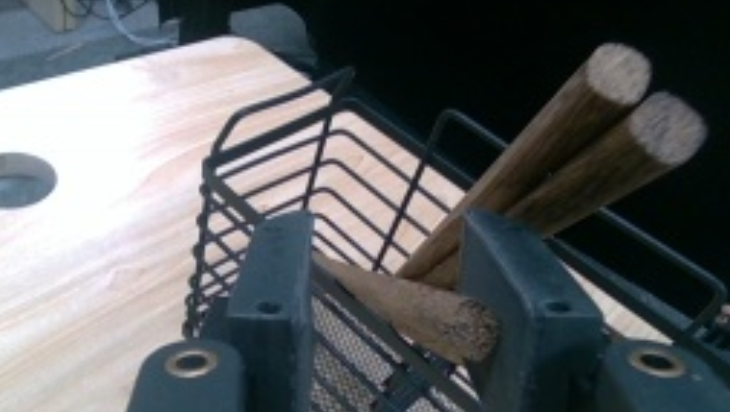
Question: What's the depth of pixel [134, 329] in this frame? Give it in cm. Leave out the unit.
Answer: 29.9

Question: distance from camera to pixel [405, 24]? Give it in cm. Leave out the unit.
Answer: 138.5

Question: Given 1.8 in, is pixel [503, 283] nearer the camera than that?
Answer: No

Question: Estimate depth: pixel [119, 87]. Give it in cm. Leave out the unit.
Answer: 44.2

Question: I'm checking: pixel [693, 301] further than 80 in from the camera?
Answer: No

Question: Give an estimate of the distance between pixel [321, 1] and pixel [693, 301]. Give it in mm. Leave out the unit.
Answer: 1033

